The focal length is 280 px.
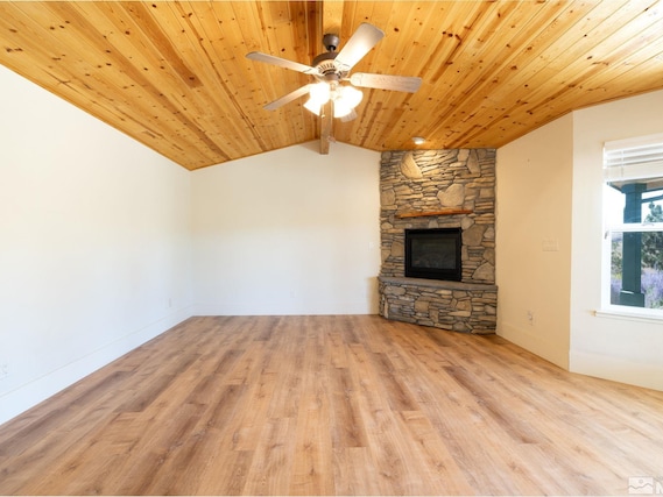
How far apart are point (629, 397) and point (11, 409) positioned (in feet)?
15.1

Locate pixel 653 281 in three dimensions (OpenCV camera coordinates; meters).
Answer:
(2.76, 0.28, 2.46)

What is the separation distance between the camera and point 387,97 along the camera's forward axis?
2856 mm

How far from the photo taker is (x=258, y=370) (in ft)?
8.72

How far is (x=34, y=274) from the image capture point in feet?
6.81

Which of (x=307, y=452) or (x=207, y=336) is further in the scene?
(x=207, y=336)

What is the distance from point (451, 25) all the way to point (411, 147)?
254 centimetres

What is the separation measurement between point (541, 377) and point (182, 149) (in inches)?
189

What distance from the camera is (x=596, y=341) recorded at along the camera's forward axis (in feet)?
8.54

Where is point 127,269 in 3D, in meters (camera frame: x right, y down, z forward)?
(-2.30, 0.24, 3.10)

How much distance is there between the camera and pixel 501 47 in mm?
1936

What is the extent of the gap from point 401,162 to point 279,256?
2.51 metres

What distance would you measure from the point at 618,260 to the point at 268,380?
132 inches

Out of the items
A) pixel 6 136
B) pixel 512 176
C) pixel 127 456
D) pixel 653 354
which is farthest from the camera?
pixel 512 176

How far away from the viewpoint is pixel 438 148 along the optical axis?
13.6 feet

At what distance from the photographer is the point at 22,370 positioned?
6.53ft

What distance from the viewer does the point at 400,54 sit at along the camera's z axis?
216 cm

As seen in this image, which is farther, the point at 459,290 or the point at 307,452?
the point at 459,290

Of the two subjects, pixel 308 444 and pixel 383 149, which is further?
pixel 383 149

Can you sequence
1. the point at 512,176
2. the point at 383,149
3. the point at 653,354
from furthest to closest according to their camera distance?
the point at 383,149 → the point at 512,176 → the point at 653,354

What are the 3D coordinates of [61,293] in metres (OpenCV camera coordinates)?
(-2.27, 0.38, 2.30)

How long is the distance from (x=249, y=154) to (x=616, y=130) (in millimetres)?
4392

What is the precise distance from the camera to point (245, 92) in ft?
8.74
